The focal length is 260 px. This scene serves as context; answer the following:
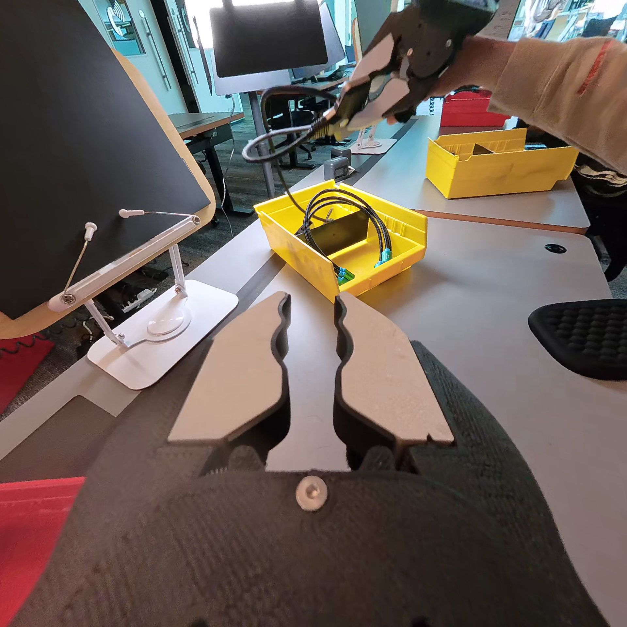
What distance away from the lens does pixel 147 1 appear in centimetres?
369.1

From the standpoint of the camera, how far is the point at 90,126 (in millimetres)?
313

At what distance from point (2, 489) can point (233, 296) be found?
36.1cm

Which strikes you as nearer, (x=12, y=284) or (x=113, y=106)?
(x=12, y=284)

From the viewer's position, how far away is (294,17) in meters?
0.384

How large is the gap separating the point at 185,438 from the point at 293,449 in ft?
0.912

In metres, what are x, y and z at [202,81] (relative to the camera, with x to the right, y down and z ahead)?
(-1.895, -3.972, 4.510)

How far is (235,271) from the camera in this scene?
0.576m

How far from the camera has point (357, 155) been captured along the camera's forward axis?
1058 millimetres

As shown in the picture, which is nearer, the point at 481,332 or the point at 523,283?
the point at 481,332

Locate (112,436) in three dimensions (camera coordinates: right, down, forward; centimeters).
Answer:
(-25.9, 15.8, 33.9)

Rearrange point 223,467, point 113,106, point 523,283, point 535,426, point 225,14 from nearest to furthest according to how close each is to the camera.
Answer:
point 223,467 → point 535,426 → point 113,106 → point 225,14 → point 523,283

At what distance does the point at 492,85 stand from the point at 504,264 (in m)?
0.296

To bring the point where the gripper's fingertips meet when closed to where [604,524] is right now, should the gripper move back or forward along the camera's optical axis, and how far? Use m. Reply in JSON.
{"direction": "forward", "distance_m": 0.095}

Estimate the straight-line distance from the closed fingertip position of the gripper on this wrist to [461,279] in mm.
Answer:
447

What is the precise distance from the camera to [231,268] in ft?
1.926

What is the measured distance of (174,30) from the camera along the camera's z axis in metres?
3.922

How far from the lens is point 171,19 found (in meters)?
3.863

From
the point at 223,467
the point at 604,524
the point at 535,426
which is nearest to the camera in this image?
the point at 223,467

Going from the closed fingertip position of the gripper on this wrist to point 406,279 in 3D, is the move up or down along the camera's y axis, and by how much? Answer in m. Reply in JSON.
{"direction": "up", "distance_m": 0.056}

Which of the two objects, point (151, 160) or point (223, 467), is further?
point (151, 160)

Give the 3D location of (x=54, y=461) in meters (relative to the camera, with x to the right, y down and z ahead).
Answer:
(-0.318, 0.182, 0.323)

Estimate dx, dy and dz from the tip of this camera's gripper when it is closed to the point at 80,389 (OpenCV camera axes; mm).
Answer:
(-350, 123, 250)

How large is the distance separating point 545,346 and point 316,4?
0.593 meters

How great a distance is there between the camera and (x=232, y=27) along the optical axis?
0.371 meters

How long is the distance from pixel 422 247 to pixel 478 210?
0.966 feet

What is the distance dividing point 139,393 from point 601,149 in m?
0.679
